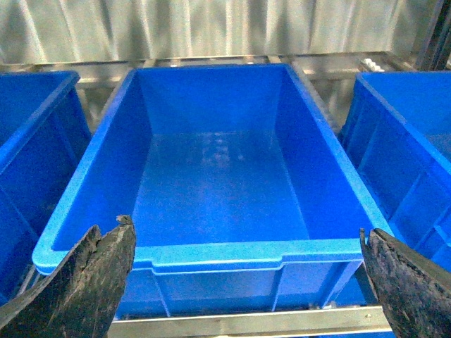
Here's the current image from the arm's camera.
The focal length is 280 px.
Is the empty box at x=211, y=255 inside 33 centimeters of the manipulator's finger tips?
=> Yep.
